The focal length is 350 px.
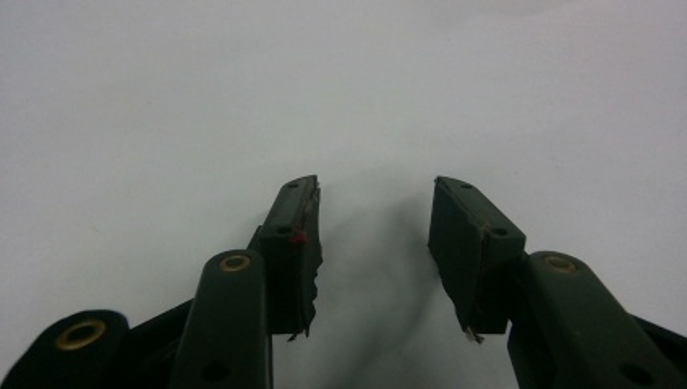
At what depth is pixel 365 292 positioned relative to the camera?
0.348 feet

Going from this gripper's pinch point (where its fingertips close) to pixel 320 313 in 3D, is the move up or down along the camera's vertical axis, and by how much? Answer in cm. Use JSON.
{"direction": "down", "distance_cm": 3.3}

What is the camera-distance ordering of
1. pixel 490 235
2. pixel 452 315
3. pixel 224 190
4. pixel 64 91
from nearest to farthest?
pixel 490 235 → pixel 452 315 → pixel 224 190 → pixel 64 91

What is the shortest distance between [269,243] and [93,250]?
0.269 ft

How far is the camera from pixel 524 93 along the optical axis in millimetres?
142

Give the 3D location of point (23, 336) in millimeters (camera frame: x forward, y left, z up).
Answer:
(102, 93, -41)

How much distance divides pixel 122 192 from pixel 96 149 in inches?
1.00

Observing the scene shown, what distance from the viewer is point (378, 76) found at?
0.490 ft

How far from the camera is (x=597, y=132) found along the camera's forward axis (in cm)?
13.1

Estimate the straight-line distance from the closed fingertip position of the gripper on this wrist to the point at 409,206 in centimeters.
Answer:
1.5

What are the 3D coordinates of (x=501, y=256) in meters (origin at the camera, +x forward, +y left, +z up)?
(0.068, -0.031, -0.012)

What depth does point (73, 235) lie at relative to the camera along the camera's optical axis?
0.389 ft

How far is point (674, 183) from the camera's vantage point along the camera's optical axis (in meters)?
0.12

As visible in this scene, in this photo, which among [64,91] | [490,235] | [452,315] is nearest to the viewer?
[490,235]

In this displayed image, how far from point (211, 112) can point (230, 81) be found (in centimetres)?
1.8

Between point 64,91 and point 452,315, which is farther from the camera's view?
point 64,91

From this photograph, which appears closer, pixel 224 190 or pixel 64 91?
pixel 224 190

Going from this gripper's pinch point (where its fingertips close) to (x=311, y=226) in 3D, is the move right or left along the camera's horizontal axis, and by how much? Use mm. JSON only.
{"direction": "left", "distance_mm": 18}

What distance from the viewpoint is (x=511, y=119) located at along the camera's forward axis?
0.446ft

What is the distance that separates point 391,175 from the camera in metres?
0.13

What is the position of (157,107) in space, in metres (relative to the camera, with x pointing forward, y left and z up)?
(0.146, 0.078, 0.036)

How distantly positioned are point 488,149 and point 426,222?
0.127 ft

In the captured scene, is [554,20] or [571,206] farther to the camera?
[554,20]

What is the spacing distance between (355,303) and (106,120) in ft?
0.41

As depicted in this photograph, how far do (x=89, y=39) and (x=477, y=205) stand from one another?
0.20 metres

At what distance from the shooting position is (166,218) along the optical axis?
0.12m

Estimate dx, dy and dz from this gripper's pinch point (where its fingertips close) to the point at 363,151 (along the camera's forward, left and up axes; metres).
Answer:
(0.020, 0.002, 0.018)
